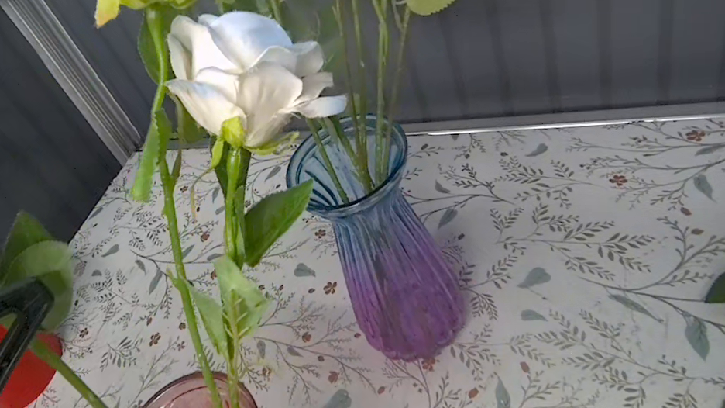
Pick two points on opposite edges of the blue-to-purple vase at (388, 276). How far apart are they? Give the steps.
Actual size ≈ 20.9 cm
Opposite edges: (339, 142), (418, 358)
Apparent size = sqrt((418 - 339)^2 + (358 - 142)^2) = 230 px
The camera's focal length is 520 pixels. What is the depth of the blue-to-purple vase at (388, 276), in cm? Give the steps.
Depth = focal length * actual size / apparent size = 520 * 20.9 / 230 = 47.3 cm
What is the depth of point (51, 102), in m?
0.935
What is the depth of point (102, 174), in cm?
101.9
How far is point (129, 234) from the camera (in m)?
0.832
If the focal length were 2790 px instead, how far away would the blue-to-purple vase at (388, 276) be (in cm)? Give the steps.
Depth = focal length * actual size / apparent size = 2790 * 20.9 / 230 = 253.5 cm
